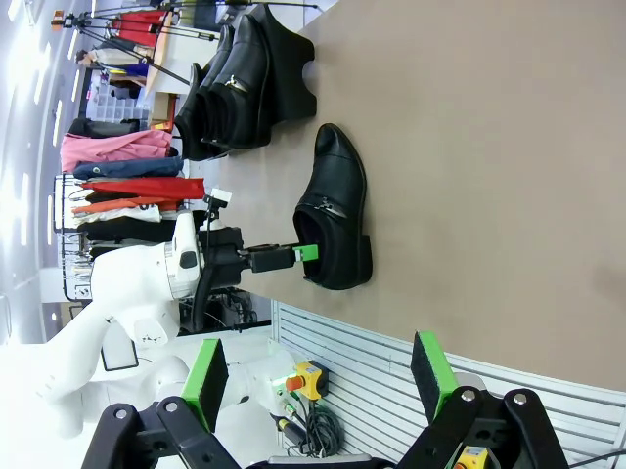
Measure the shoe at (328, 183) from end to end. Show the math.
Real size ≈ 26.4 cm
Endpoints: (324, 124), (336, 289)
Size in pixels = √((336 - 324)² + (289 - 124)²) = 165 px
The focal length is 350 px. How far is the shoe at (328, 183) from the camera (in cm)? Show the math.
Distance = focal length · real size / size in pixels = 350 · 26.4 / 165 = 56.0 cm
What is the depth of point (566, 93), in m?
0.276
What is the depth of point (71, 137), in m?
1.799
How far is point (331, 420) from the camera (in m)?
0.857
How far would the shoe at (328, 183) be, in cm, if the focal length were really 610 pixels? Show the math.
Distance = focal length · real size / size in pixels = 610 · 26.4 / 165 = 97.6 cm
